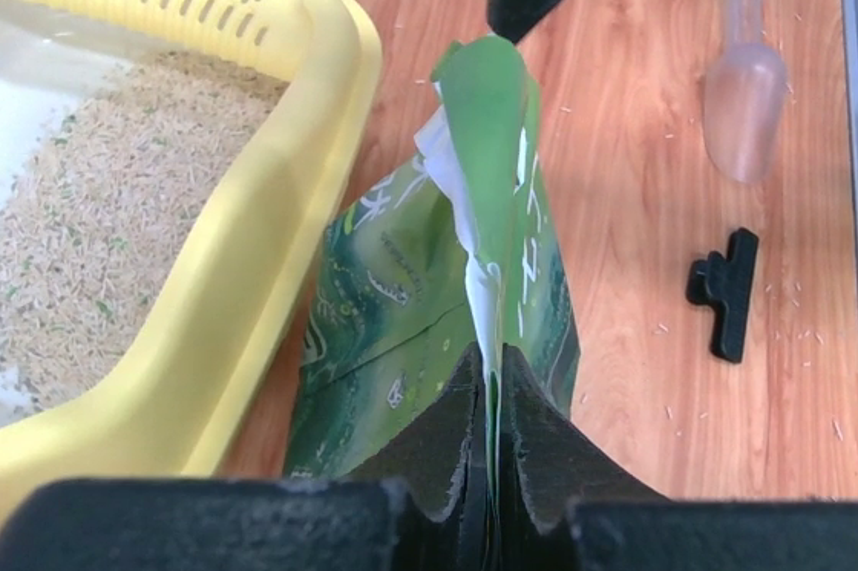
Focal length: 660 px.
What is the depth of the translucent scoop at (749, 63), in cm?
50.2
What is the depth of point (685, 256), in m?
0.472
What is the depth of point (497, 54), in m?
0.153
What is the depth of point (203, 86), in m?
0.461
